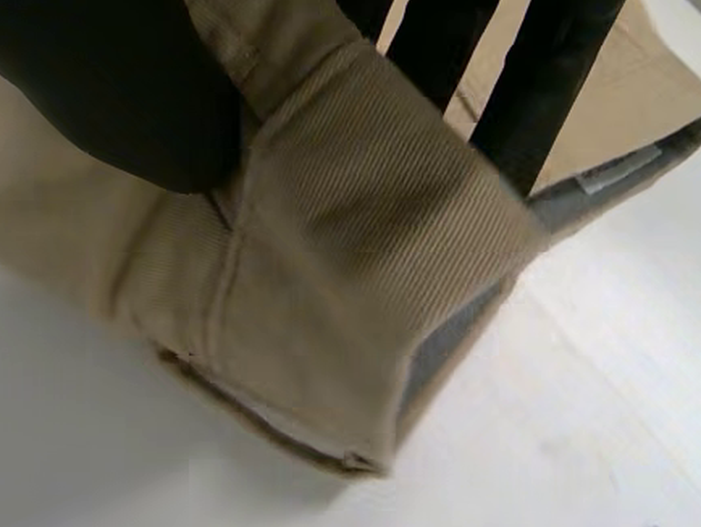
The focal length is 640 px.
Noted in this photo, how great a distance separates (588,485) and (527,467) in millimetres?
25

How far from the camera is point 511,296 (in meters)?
0.237

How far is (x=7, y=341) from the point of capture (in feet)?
0.436

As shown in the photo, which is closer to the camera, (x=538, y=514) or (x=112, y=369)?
(x=112, y=369)

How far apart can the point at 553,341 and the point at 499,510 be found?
7.2 centimetres

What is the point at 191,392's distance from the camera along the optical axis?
0.150 meters

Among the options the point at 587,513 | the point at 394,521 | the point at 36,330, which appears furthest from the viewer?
the point at 587,513

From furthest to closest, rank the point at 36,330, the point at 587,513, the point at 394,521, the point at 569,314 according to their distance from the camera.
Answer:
the point at 569,314
the point at 587,513
the point at 394,521
the point at 36,330

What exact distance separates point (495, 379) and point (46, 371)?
0.445ft

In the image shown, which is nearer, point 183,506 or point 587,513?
point 183,506

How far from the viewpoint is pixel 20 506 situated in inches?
4.72

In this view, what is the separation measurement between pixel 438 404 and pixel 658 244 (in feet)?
0.595

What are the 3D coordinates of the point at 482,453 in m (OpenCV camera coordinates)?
(0.038, 0.055, 0.192)

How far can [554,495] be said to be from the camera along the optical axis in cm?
20.0

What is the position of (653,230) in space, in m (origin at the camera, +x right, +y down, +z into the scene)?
(0.147, -0.017, 0.324)

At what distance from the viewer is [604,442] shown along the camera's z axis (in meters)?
0.224

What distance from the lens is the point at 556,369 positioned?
0.230 m

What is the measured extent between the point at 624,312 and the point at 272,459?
17.6 centimetres

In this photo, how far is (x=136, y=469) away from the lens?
136mm

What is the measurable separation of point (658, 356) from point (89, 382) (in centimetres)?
22.2

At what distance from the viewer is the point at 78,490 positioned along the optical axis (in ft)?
0.417

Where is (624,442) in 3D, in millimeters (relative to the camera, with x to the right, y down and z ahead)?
(92, 60, 230)

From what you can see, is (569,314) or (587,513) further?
(569,314)
